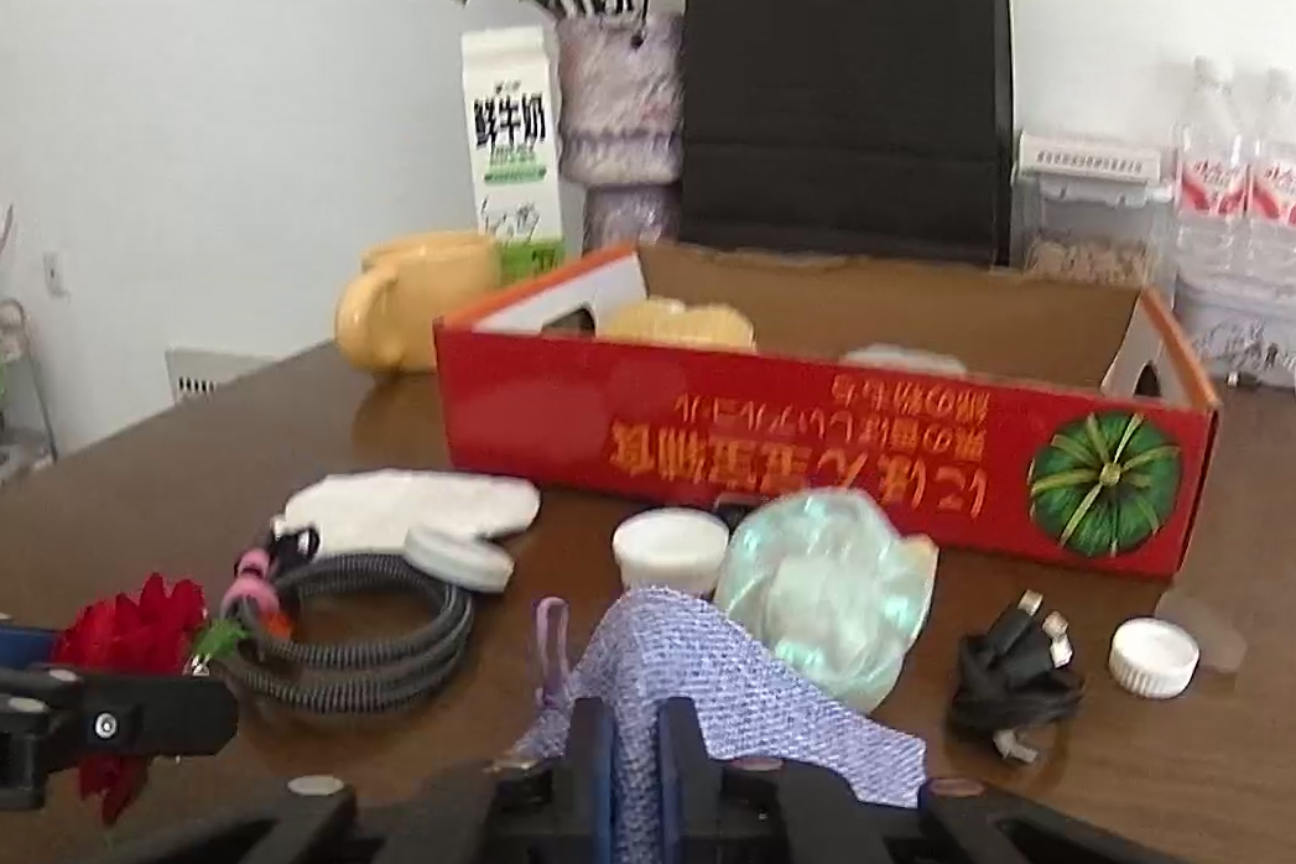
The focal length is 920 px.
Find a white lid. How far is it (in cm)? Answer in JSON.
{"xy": [468, 561], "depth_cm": 31.8}
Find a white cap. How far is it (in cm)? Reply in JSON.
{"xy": [1156, 656], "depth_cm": 26.0}
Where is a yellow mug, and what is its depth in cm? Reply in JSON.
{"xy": [414, 281], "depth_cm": 56.9}
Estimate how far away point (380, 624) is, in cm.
32.0
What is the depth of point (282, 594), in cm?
31.8
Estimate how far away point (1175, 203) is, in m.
0.58
